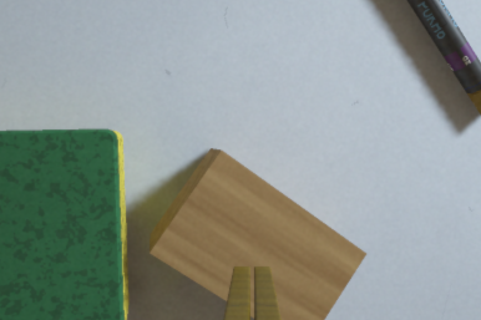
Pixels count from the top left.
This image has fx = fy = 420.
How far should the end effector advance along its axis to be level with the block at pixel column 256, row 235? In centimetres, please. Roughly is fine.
Still 2 centimetres.

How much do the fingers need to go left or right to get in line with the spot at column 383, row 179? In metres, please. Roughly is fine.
About 0.06 metres to the right, I think.

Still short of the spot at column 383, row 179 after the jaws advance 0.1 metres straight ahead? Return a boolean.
false

